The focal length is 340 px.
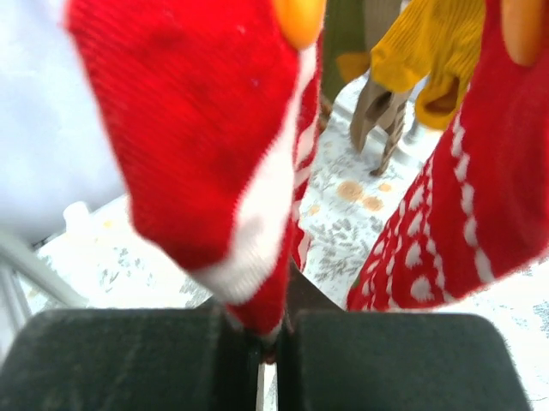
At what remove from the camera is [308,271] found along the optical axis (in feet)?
1.48

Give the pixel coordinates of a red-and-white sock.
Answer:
(214, 145)

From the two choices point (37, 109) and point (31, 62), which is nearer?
point (31, 62)

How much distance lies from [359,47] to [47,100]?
0.41m

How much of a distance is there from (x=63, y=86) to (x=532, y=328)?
0.65m

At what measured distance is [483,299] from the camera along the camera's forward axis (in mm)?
412

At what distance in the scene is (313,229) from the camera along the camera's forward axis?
0.49m

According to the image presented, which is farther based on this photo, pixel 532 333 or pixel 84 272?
pixel 84 272

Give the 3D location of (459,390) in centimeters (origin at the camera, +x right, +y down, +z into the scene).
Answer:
(1.7, 1.6, 3.0)

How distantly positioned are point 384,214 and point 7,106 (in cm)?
51.7

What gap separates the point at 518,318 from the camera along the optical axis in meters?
0.40

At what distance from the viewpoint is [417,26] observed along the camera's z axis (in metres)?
0.26

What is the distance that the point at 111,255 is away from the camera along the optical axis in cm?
48.8

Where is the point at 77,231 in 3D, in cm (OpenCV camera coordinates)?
(-29.1, 3.3, 49.3)

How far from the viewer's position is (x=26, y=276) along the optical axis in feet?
1.04

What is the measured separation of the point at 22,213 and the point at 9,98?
7.04 inches

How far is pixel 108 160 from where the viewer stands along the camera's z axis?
1.774 ft

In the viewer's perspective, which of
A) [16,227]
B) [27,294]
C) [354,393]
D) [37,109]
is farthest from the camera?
[16,227]

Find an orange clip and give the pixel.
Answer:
(298,19)
